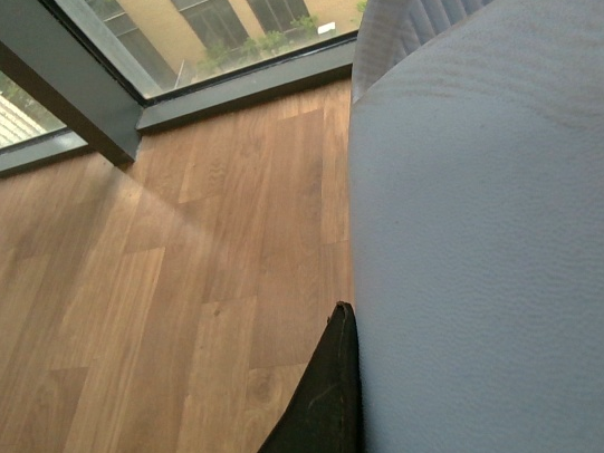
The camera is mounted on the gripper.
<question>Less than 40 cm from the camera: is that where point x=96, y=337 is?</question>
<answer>nope</answer>
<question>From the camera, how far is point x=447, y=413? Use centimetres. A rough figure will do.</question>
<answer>about 7 cm</answer>
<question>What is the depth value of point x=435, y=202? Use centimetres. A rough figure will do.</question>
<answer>about 7 cm</answer>
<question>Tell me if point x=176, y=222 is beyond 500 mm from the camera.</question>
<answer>yep</answer>
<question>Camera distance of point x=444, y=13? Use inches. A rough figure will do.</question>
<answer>about 4 in</answer>
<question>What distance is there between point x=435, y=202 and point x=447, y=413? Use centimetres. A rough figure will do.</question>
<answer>about 3 cm</answer>
